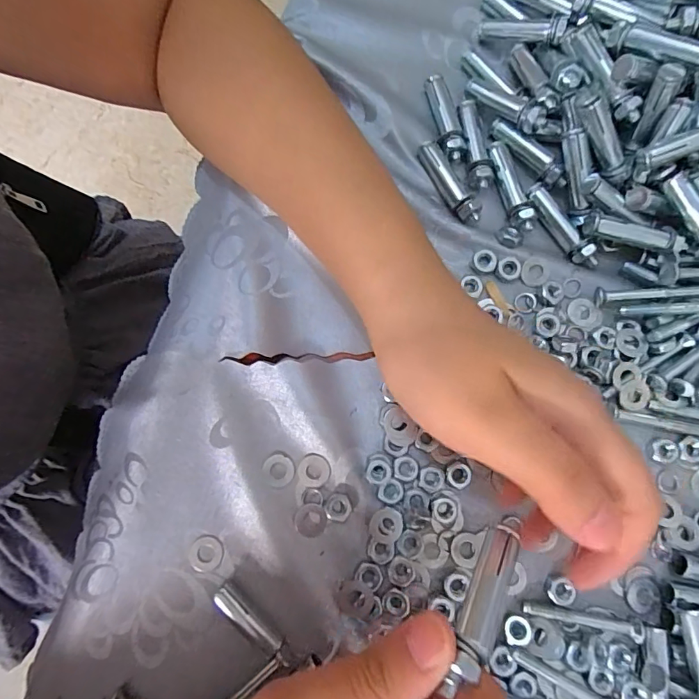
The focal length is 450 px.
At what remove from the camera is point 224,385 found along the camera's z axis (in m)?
0.243

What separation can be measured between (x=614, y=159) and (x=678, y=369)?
11.7cm

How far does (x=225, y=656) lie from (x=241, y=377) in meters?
0.136

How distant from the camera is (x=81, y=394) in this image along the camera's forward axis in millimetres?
380

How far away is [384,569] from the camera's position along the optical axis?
0.736ft

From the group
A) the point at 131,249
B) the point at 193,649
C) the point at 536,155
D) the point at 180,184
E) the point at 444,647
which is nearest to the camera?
the point at 444,647

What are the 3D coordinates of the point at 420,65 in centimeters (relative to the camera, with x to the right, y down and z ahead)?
(4.4, -17.7, 28.1)

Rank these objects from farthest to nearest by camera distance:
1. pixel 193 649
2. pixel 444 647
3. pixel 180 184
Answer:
pixel 180 184 → pixel 193 649 → pixel 444 647

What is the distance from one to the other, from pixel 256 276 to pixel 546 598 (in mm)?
225

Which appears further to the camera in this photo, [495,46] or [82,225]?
[82,225]

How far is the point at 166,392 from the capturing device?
24.4cm

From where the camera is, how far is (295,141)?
0.652ft

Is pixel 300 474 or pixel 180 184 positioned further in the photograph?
pixel 180 184

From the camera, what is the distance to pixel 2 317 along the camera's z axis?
280mm

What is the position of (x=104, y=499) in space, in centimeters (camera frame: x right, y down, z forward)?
(-13.1, 8.0, 24.0)

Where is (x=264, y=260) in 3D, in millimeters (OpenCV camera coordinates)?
(-48, -50, 255)

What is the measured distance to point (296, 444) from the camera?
23.8 centimetres

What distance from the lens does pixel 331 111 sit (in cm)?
20.8

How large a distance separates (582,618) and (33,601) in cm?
41.7

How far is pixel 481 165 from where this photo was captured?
25.6 cm

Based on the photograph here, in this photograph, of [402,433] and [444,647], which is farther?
[402,433]

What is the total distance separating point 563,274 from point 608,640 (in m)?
0.188

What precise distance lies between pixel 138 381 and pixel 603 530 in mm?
236
